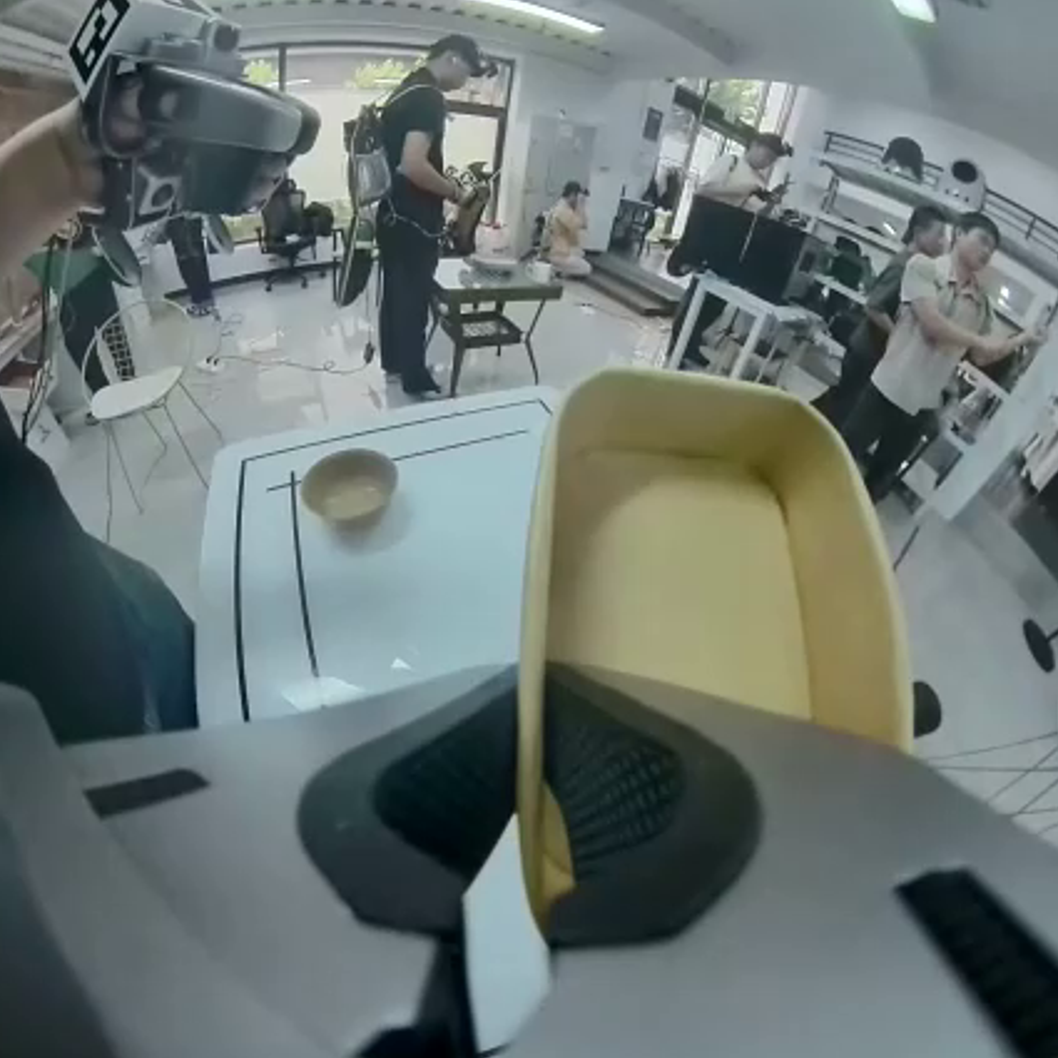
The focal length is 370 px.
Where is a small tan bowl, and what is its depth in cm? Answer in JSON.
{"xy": [347, 489], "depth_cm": 45.0}
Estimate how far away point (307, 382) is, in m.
1.993
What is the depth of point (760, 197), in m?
1.826
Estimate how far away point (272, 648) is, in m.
0.306
